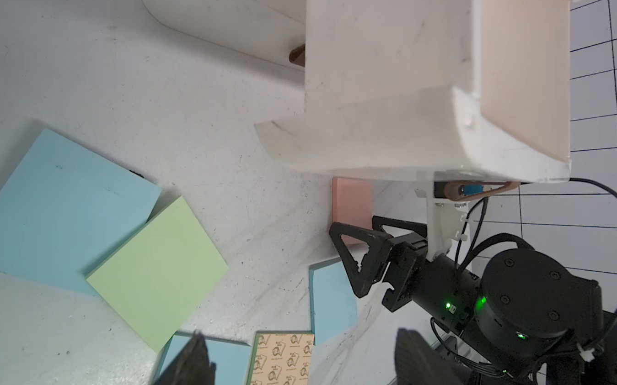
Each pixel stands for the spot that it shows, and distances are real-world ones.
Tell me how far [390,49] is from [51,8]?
21.5 centimetres

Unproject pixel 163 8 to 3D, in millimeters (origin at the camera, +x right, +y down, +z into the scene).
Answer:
(-107, -128, 215)

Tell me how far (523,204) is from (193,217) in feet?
2.396

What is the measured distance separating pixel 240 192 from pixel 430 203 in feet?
0.591

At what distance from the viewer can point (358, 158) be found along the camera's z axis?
0.100 meters

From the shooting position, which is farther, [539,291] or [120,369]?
[539,291]

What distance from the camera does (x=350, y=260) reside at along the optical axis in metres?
0.335

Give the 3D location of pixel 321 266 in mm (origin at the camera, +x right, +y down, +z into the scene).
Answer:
(14, 78, 359)

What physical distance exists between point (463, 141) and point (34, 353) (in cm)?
24.4

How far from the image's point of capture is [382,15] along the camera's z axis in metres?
0.102

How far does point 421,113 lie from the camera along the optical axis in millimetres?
80

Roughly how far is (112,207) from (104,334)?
79 millimetres

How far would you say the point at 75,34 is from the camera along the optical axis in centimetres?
19.0

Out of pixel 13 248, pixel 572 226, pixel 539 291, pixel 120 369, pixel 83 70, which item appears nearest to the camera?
pixel 13 248

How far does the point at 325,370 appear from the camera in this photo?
1.215 feet

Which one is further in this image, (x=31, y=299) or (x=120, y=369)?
(x=120, y=369)

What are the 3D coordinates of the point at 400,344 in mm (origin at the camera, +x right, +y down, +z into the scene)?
(26, 41, 93)

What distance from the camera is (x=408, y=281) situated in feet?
1.025

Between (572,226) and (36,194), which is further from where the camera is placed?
(572,226)

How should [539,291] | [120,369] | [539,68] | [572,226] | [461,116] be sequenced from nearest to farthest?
[461,116]
[120,369]
[539,291]
[539,68]
[572,226]

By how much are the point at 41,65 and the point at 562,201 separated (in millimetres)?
843

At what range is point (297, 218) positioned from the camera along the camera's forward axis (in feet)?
1.107

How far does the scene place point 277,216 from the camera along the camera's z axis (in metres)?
0.317
